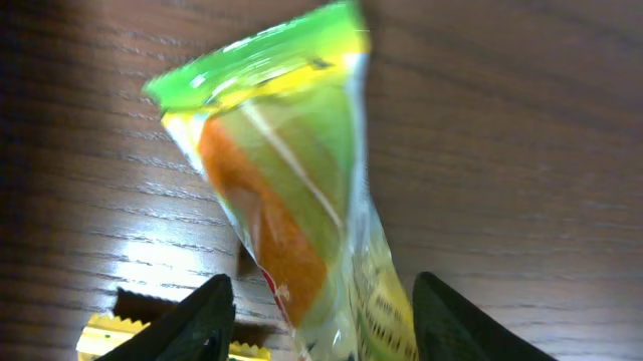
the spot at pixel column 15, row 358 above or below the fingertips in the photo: below
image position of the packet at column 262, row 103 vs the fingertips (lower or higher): higher
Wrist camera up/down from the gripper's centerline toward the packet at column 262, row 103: up
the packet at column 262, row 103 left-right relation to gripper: left
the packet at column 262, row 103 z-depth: 9cm
